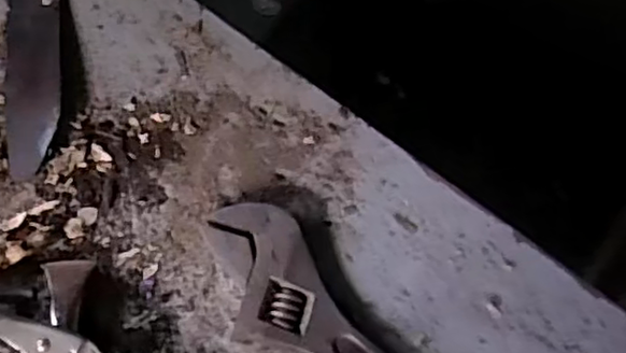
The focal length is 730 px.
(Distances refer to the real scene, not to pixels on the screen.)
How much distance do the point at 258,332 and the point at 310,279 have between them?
0.182 feet

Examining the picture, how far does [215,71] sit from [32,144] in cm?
16.3

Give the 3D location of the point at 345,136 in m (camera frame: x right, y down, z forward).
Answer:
(0.025, -0.033, 0.600)

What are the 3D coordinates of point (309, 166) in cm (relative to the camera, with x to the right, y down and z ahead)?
(-0.4, -0.8, 58.2)

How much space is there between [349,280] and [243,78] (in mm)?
190

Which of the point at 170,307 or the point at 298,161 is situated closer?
the point at 170,307

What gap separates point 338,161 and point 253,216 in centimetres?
9.4

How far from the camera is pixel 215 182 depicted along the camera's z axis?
56.3cm

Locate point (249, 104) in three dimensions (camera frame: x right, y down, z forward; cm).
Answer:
(-5.4, -5.9, 59.8)

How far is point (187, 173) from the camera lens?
1.842 ft

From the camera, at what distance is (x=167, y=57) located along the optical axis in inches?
23.82

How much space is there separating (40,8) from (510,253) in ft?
1.42

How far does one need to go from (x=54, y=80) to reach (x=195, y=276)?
195 millimetres

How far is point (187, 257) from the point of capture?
53.4 centimetres

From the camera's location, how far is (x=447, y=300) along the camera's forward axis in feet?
1.80

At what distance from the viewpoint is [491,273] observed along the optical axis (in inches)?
22.33

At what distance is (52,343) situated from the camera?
0.46m

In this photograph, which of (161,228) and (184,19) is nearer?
(161,228)

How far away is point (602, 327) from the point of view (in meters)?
0.56

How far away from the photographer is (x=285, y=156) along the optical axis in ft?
1.91
